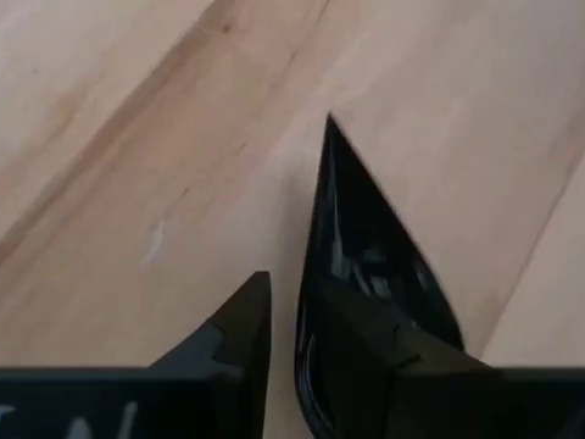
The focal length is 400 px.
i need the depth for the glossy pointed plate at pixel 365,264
0.110 meters.
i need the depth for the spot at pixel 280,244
0.124 meters.
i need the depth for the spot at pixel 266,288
0.093 meters.
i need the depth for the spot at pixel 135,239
0.114 meters.
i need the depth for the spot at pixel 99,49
0.122 meters.
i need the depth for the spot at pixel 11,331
0.102 meters.
